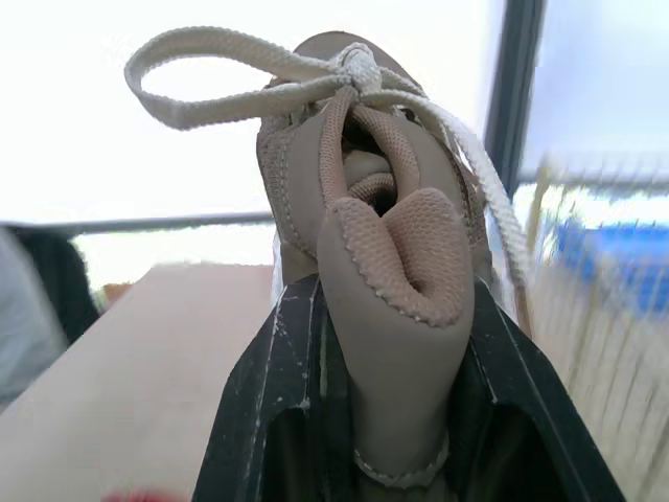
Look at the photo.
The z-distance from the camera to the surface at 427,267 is 6.1 centimeters.
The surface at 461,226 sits 6.7 centimeters from the camera.
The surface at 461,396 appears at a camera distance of 6.1 centimeters.
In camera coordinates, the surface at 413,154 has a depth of 7.8 centimeters.
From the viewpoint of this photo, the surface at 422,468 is 6.4 centimeters away.
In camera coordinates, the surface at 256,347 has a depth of 6.4 centimeters.
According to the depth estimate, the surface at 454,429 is 6.4 centimeters from the camera.
